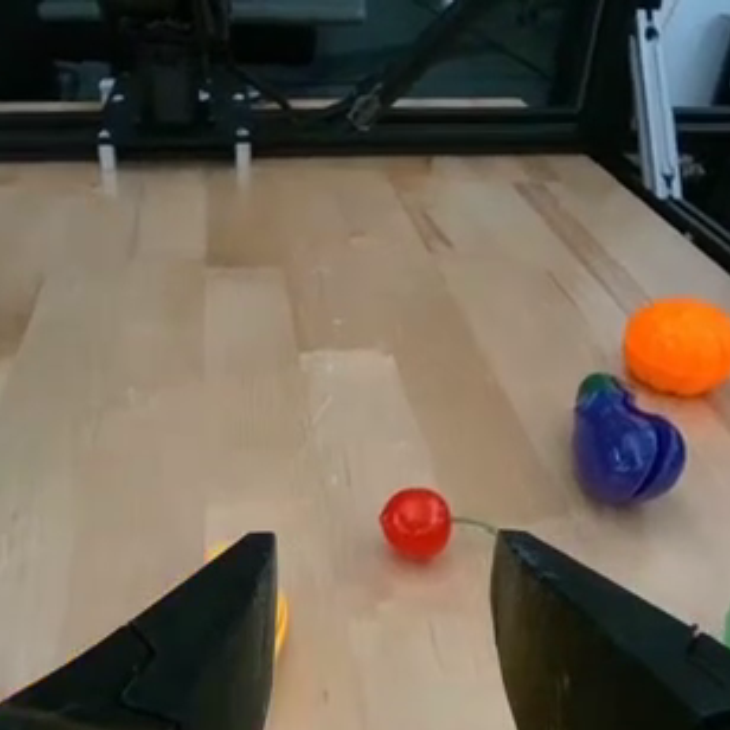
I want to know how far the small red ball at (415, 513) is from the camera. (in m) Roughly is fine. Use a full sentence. The estimated depth of the small red ball at (415, 513) from the camera is 0.27 m.
